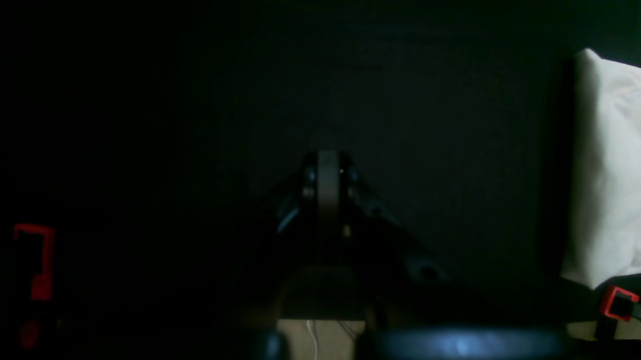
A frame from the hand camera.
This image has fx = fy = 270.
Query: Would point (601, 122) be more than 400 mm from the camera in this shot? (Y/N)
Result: N
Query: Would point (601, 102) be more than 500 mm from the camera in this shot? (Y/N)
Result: N
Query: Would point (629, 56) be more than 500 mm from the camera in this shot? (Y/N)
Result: N
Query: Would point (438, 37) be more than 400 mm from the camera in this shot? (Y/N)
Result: N
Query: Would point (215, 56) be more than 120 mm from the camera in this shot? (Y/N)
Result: Y
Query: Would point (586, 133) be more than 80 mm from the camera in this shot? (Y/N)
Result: Y
